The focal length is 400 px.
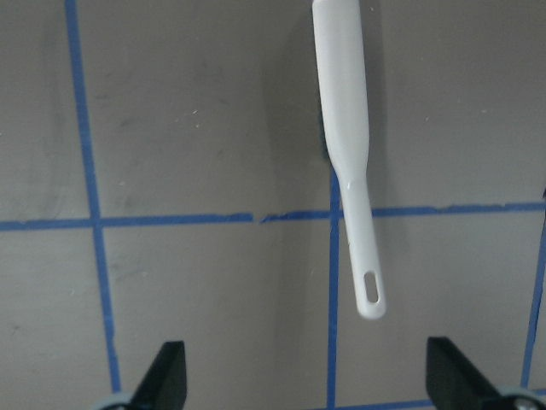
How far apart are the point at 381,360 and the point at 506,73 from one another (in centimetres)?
33.2

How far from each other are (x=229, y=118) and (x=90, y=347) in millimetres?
280

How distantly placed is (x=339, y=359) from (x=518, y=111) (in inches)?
12.74

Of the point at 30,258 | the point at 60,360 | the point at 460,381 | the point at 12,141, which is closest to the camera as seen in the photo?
the point at 460,381

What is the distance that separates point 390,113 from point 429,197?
0.098 m

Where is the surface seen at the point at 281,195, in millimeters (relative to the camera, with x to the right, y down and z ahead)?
(7, -11, 398)

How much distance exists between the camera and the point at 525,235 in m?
0.433

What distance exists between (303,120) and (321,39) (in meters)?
0.083

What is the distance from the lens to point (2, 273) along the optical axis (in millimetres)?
391

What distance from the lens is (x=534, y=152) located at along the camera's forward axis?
41.2cm

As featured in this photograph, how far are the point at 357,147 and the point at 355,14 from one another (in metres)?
0.105

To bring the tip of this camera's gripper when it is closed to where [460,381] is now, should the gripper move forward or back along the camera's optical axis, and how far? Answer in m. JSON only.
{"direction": "back", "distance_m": 0.042}

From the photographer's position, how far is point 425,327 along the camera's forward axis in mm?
448

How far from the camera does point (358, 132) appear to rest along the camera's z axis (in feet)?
1.090

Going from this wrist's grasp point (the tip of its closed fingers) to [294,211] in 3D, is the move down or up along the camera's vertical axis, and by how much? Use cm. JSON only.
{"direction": "up", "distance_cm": 5.3}

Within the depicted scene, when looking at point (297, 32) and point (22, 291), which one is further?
point (22, 291)

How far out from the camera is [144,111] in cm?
36.9

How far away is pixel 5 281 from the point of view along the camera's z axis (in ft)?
1.289

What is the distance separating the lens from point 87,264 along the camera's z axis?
1.301ft

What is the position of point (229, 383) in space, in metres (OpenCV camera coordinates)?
(-0.049, 0.198, 0.441)

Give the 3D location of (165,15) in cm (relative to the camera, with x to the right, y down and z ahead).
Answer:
(-9.7, -17.0, 35.3)

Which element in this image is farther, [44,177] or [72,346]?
[72,346]

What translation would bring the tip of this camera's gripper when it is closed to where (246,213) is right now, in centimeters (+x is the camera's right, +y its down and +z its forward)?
(-4.0, -5.1, 23.9)

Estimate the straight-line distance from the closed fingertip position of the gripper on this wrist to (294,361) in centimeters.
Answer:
30.5

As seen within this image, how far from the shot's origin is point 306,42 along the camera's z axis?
0.368 m

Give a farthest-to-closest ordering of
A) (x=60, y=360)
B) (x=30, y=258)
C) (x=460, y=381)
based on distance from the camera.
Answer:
(x=60, y=360) → (x=30, y=258) → (x=460, y=381)
